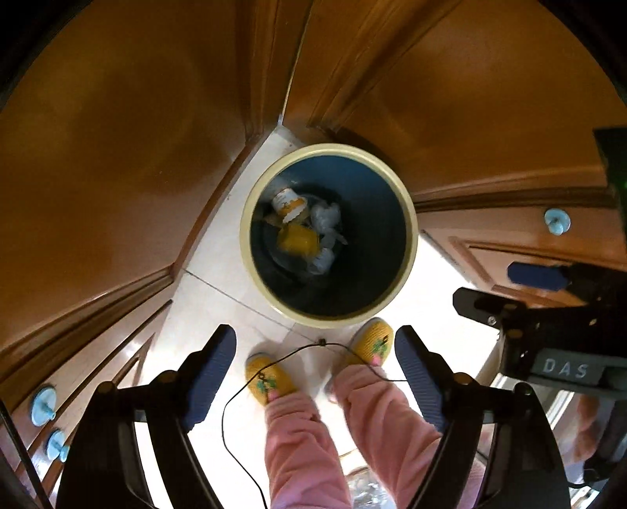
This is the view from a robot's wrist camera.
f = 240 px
<question>How much farther from the camera is the yellow packet seen at <298, 240> than pixel <126, 202>?</question>
<answer>The depth of the yellow packet seen at <298, 240> exceeds that of pixel <126, 202> by 313 mm.</answer>
<question>Farther one, pixel <255, 410> or pixel <167, 331>?</question>
<answer>Measured from the camera, the farther of pixel <255, 410> and pixel <167, 331> is pixel <255, 410>.</answer>
<question>What is the distance between the camera and pixel <295, 399>?</question>
<answer>From the lens, pixel <295, 399> is about 512 mm away.</answer>
<question>What distance is there between pixel <295, 399> and the yellow packet seen at <298, 240>?</question>
<answer>Between pixel <295, 399> and the yellow packet seen at <298, 240>, the distance is 372 mm.</answer>
<question>Assess if pixel <264, 383> is at a larger distance from the camera than pixel <395, 76>. Answer yes or no.</question>
<answer>yes</answer>
<question>Camera distance of pixel <255, 208>?</question>
<answer>Measured from the camera, pixel <255, 208> is 303 mm away.</answer>
<question>Compute the norm of the vector from pixel <395, 76> to pixel <126, 202>.</question>
<answer>The segment joining pixel <395, 76> and pixel <126, 202> has a length of 268 mm.</answer>
<question>How far apart are pixel <255, 208> and pixel <167, 331> in real space, point to point?</question>
<answer>The distance from pixel <255, 208> to pixel <167, 331> is 408 mm.</answer>
